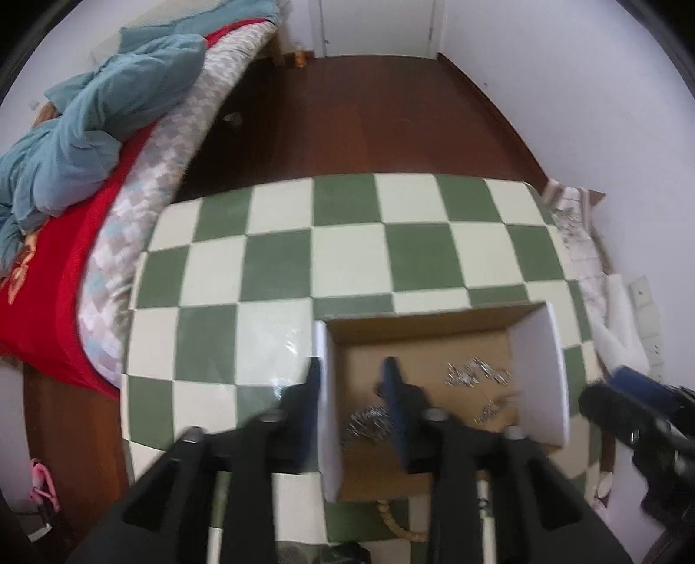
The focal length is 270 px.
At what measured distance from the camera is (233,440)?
0.070m

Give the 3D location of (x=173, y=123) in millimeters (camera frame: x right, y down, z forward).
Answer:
(-380, -368, 388)

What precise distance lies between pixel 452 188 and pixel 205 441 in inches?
13.37

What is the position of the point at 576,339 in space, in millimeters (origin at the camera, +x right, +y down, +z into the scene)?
(265, 53, 224)

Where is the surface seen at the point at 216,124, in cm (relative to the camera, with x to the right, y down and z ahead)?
(-71.4, -91.0, 107.7)

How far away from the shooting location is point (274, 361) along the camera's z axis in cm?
22.9

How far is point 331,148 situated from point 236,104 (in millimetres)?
804

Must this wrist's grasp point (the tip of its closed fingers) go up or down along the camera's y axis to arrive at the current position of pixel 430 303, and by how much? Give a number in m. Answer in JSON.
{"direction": "up", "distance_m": 0.027}

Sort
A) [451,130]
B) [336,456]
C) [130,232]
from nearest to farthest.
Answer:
1. [336,456]
2. [130,232]
3. [451,130]

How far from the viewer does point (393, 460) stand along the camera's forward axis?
7.70 inches

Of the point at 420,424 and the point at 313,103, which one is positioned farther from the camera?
the point at 313,103

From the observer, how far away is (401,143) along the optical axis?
0.970m

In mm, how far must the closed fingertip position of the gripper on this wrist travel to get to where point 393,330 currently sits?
77

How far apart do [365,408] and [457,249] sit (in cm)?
18.4

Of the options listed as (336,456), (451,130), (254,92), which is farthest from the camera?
(254,92)

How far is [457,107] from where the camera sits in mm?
1109

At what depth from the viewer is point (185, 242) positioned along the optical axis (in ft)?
0.914

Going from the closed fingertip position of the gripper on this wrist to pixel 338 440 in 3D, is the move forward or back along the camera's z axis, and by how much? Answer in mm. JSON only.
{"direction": "forward", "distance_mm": 62}

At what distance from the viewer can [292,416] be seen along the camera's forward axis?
0.084m

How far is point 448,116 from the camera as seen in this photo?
3.498 feet

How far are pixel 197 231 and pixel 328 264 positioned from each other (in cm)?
17.5

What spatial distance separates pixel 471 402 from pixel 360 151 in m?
1.000

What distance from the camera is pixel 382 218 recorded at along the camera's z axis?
0.280m

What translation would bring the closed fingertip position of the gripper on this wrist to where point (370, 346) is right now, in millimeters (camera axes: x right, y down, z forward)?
(19, 11, 100)

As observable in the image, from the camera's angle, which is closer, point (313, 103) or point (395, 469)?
point (395, 469)

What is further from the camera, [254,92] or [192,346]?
[254,92]

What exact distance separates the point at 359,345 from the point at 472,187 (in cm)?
24.6
